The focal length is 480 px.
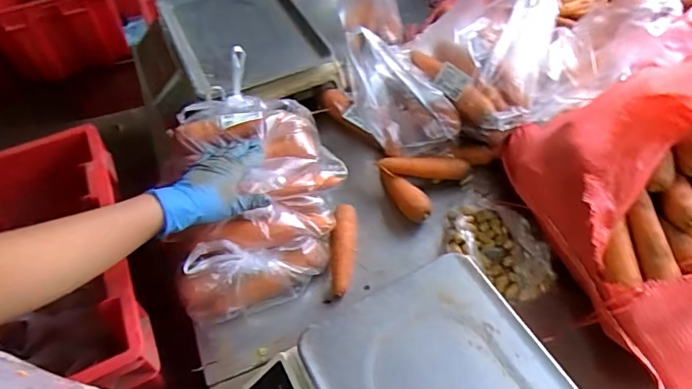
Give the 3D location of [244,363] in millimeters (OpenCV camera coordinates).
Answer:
(-128, 214, 609)

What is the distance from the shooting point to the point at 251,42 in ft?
2.885

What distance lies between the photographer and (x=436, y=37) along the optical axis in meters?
0.806

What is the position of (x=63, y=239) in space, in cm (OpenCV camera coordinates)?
(-26.6, 4.3, 45.4)

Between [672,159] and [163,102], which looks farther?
[163,102]

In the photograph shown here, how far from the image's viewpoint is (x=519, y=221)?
0.657 meters

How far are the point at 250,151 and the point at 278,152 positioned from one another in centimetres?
4.1

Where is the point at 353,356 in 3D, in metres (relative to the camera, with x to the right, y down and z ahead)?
(0.008, 0.172, 0.511)

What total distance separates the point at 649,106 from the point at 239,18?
70.9 centimetres

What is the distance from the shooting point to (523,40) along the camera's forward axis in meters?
0.712

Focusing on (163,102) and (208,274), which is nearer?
(208,274)

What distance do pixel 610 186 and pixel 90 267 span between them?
548 millimetres

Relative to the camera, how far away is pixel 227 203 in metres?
0.573

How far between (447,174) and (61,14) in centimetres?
143.0

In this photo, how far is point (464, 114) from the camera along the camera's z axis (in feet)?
2.388

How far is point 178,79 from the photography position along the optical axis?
0.865 m

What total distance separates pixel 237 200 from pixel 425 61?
0.405 meters

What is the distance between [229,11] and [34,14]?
979 millimetres

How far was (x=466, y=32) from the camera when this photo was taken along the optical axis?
0.734 meters

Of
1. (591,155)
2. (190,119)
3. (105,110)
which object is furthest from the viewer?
(105,110)

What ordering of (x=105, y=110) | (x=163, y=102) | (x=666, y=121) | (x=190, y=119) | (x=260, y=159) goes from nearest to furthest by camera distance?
1. (x=666, y=121)
2. (x=260, y=159)
3. (x=190, y=119)
4. (x=163, y=102)
5. (x=105, y=110)

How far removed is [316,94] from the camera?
869 millimetres

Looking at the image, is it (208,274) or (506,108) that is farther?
(506,108)
